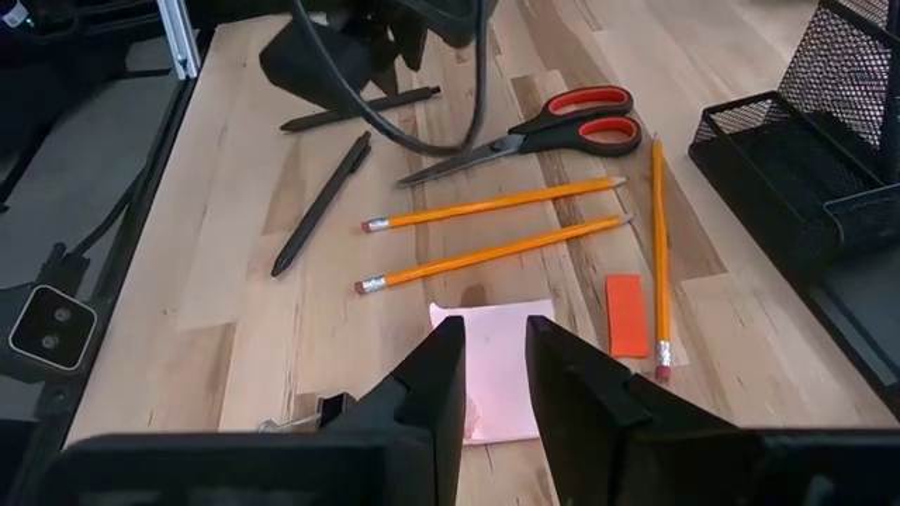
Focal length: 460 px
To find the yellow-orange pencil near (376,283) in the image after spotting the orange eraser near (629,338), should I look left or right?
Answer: Left.
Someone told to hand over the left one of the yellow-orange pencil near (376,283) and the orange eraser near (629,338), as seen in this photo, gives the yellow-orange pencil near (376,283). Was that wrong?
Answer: No.
